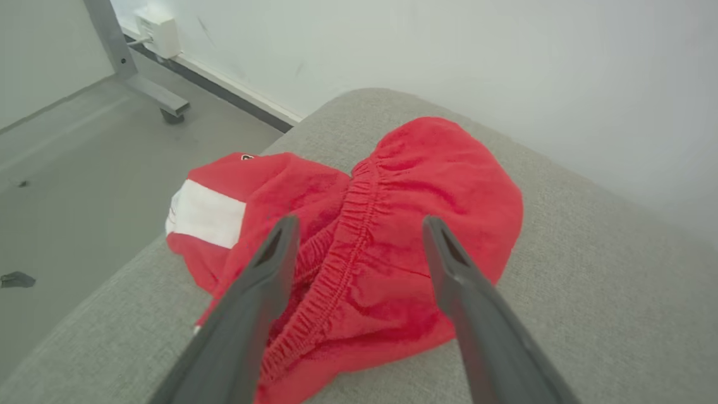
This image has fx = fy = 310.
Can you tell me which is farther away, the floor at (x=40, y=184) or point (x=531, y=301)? floor at (x=40, y=184)
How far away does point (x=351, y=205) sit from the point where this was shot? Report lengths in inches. 6.5
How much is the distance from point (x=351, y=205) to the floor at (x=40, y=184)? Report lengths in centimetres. 75.1
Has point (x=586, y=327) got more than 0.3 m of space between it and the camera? no
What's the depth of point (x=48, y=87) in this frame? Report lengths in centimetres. 58.1
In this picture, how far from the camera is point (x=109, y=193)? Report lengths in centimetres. 58.3
